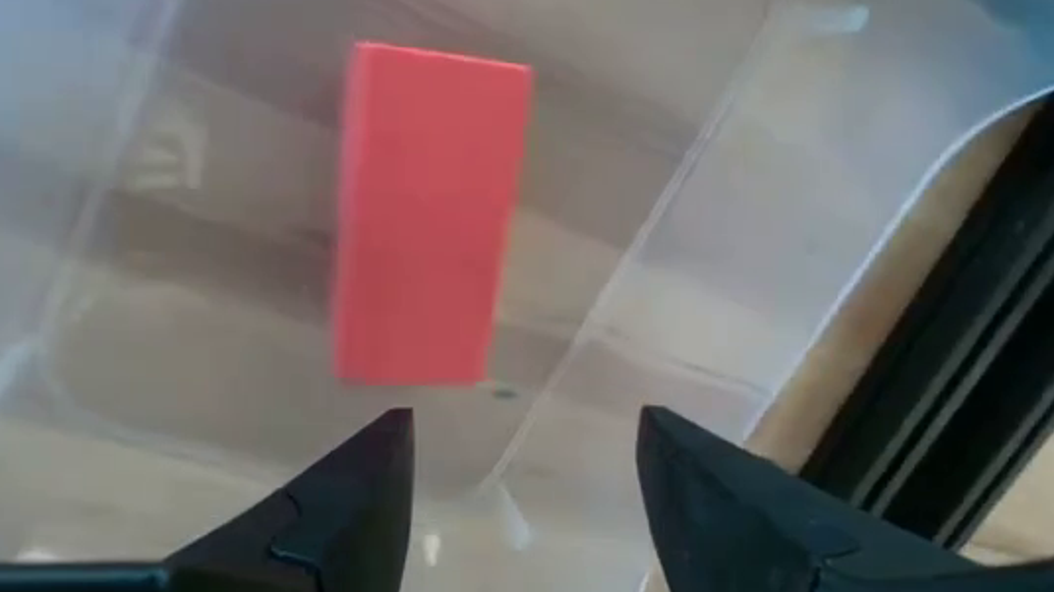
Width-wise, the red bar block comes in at 0.031 m.
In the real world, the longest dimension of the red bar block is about 0.060 m.
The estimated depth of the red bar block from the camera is 0.113 m.
